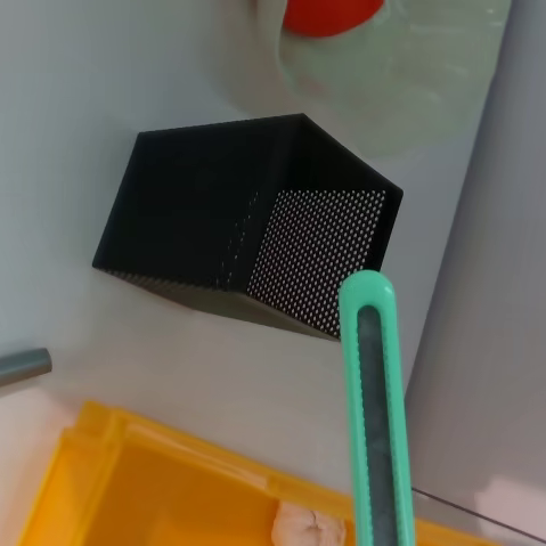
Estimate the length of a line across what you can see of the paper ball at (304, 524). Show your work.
Physical size: about 4.1 cm
Edge pixels: (272, 524), (344, 524)
Size in the image = 344 - 272 = 72 px
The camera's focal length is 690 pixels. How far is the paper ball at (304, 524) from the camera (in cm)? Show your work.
Distance from the camera = focal length * physical size / size in the image = 690 * 4.1 / 72 = 39.3 cm
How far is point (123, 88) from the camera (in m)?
0.331
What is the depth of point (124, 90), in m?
0.331
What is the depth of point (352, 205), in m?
0.312
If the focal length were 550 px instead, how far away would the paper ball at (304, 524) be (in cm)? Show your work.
Distance from the camera = focal length * physical size / size in the image = 550 * 4.1 / 72 = 31.3 cm
